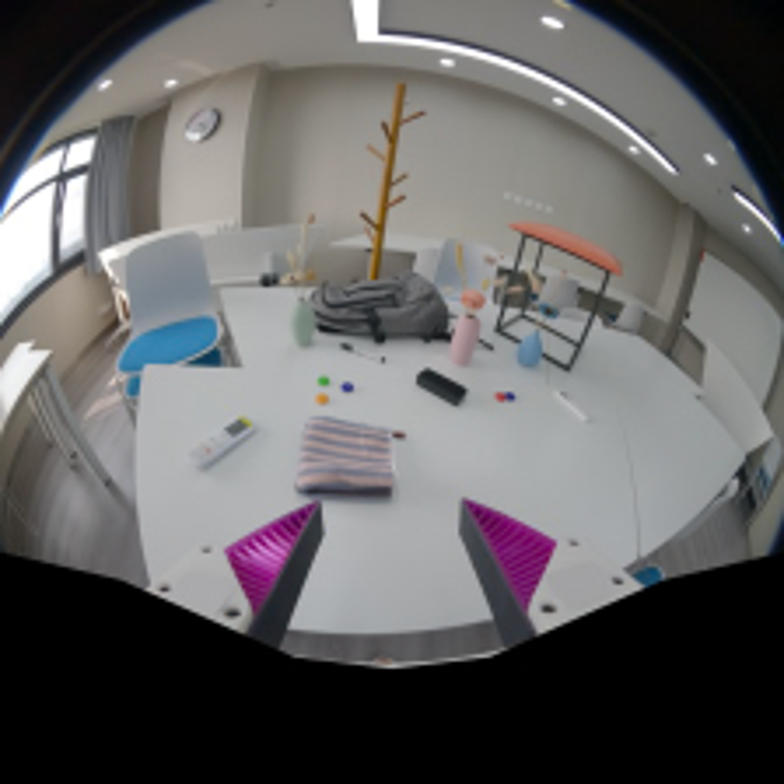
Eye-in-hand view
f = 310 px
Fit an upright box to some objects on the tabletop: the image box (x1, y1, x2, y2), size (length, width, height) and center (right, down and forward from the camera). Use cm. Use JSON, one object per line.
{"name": "striped fabric pouch", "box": [294, 416, 396, 497], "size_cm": [17.5, 17.0, 3.8], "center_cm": [-8.6, 12.0, 57.0]}
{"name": "white remote control", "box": [189, 416, 256, 469], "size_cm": [15.5, 5.2, 2.6], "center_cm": [-33.9, 10.5, 54.5]}

